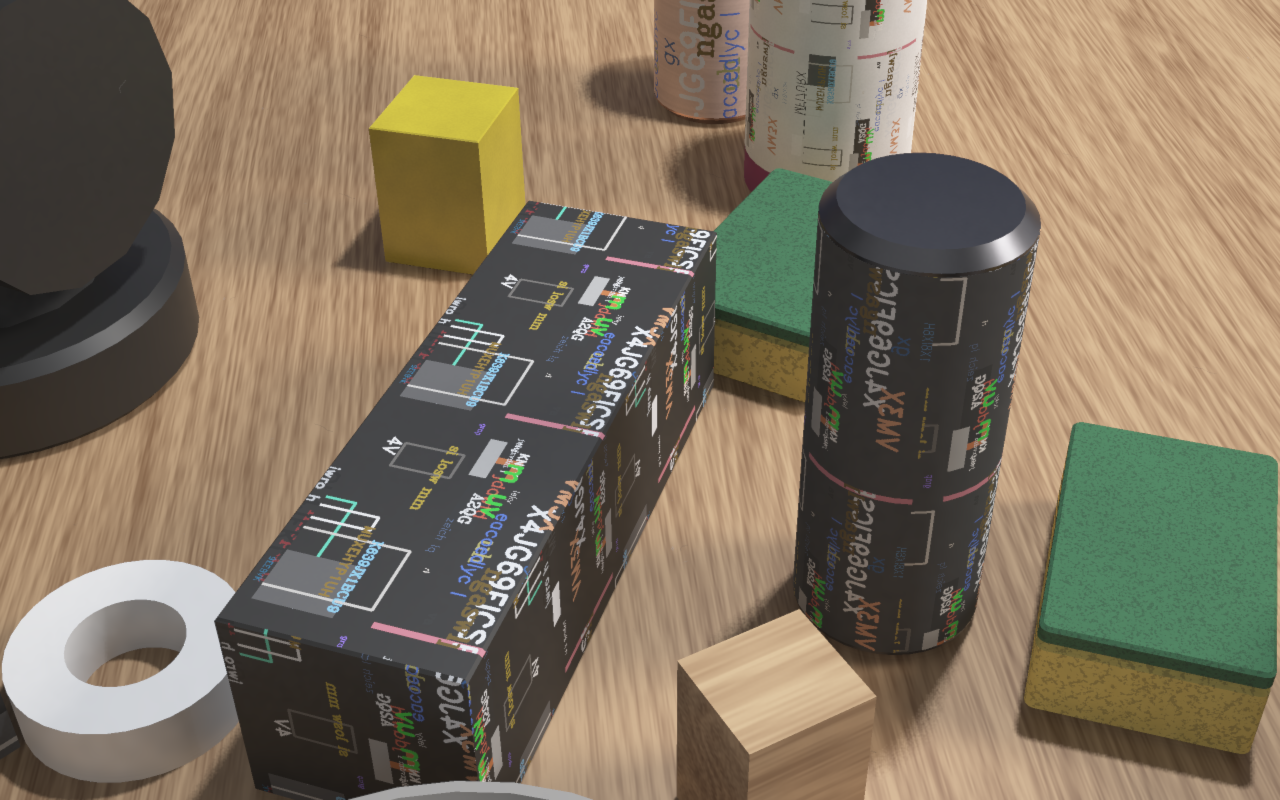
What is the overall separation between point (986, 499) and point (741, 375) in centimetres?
14.0

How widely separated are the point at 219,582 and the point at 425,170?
192mm

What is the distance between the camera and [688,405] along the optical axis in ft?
1.682

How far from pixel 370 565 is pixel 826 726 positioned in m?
0.115

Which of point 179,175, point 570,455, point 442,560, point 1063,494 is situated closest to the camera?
point 442,560

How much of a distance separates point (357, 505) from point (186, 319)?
180mm

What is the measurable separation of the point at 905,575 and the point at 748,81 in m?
0.267

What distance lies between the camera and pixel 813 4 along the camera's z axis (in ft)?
1.890

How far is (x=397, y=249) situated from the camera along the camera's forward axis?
0.602 metres

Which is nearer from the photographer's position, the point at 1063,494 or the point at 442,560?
the point at 442,560

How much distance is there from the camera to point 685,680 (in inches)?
14.82

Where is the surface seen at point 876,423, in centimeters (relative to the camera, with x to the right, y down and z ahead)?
(5.8, 0.6, 39.3)

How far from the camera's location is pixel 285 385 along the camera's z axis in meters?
0.547

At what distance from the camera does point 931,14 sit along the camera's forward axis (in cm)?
77.8

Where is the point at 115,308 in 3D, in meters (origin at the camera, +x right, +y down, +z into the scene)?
(-0.172, -0.030, 0.523)

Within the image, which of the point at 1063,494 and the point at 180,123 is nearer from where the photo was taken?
the point at 1063,494

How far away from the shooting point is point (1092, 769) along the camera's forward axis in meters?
0.414

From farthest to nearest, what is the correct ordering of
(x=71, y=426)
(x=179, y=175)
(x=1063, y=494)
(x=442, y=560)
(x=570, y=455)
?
(x=179, y=175) > (x=71, y=426) > (x=1063, y=494) > (x=570, y=455) > (x=442, y=560)

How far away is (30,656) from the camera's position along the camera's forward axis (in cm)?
42.3

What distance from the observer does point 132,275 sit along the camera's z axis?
53.8 cm

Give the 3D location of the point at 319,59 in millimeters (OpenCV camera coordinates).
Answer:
(-150, -159, 745)

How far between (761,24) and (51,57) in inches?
10.12
